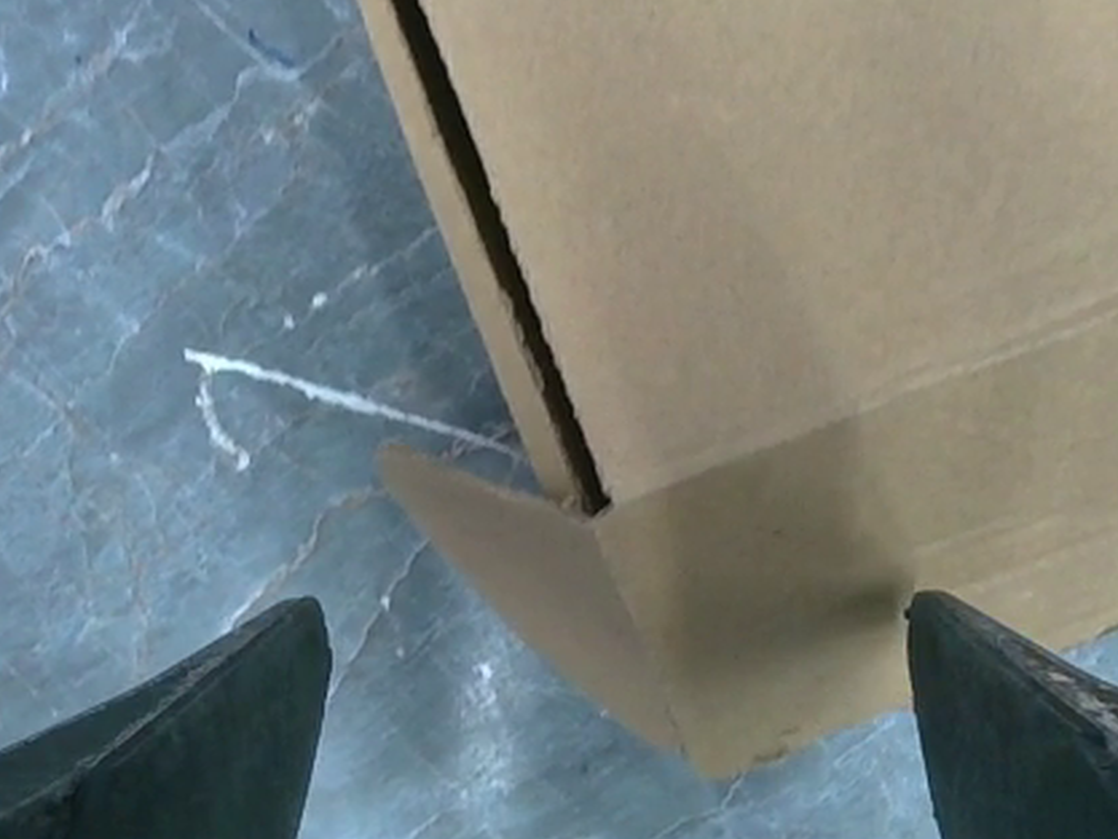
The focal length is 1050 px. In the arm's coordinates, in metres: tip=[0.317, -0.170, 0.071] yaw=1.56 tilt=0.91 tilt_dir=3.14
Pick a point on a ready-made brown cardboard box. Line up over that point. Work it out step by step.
Ready-made brown cardboard box: at (963, 218)
Going straight down, the gripper lands at: (607, 593)
Error right in the image ≈ 0.046 m
Error up in the image ≈ 0.053 m
Image right, in the arm's axes = (cos(yaw), sin(yaw)) = (cos(1.56), sin(1.56)) = (0.011, 1.000)
Image up, in the arm's axes = (-sin(yaw), cos(yaw)) = (-1.000, 0.011)
Move = error right × image right + error up × image up = 0.046 × (0.011, 1.000) + 0.053 × (-1.000, 0.011) = (-0.052, 0.047) m
New position = tip + move = (0.317, -0.170) + (-0.052, 0.047) = (0.265, -0.123) m
Length of the move = √((-0.052)² + 0.047²) = 0.070 m
Lined up to begin with (within 0.02 m)? 0.070 ≥ 0.02, so no
